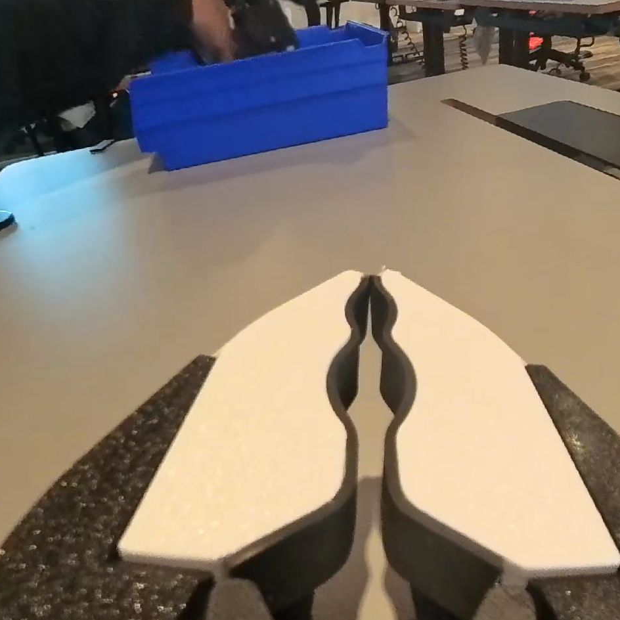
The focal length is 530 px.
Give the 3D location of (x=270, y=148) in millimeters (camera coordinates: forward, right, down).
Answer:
(627, -40, -190)

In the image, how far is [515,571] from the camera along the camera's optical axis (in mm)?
59

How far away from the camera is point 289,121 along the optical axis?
2.000 ft

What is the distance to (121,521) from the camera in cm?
6.9

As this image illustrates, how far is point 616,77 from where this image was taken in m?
3.626

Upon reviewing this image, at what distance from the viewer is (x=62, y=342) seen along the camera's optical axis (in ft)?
1.163

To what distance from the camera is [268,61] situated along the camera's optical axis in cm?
56.5

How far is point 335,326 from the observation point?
102 mm

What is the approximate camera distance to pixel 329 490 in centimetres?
7.1

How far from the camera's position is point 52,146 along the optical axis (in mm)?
3145

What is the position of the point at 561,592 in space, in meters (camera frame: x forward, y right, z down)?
(0.056, 0.029, 0.032)
